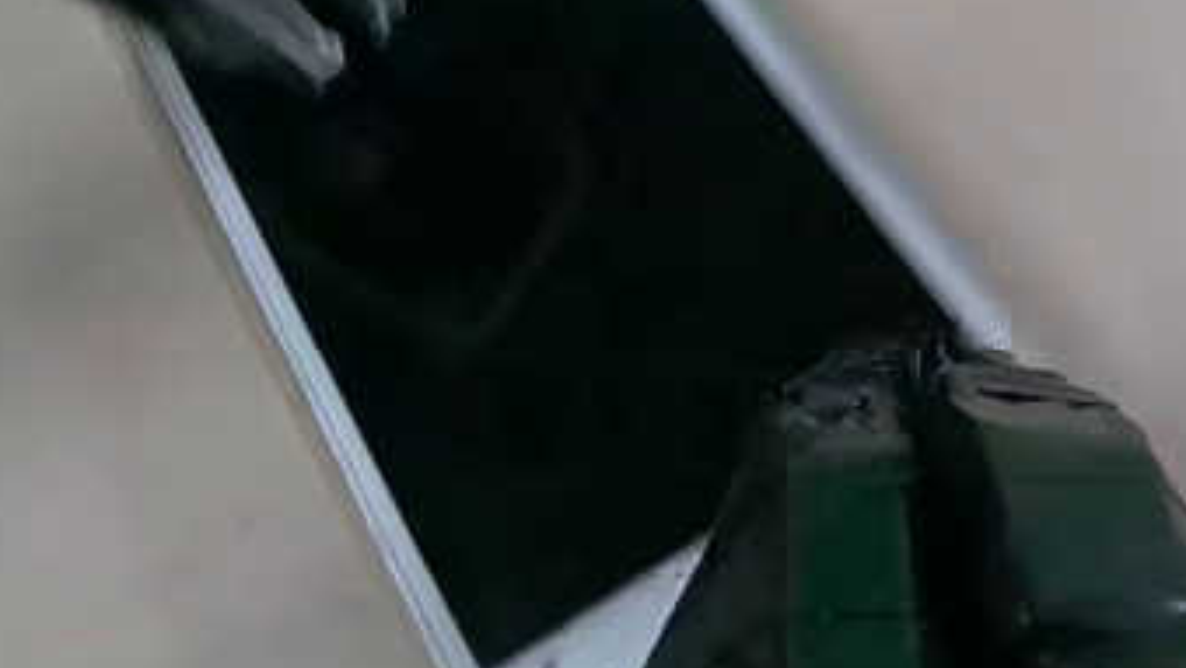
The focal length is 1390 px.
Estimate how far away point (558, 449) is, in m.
0.126
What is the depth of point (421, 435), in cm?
12.8
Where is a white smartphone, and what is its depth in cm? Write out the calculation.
Pixel: (572, 222)
Opposite edges: (309, 423), (794, 43)
Size in pixels = sqrt((794 - 309)^2 + (423 - 43)^2) = 616 px
True size ≈ 6.1 cm
Depth = focal length * true size / size in pixels = 1390 * 6.1 / 616 = 13.8 cm
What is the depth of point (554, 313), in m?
0.131
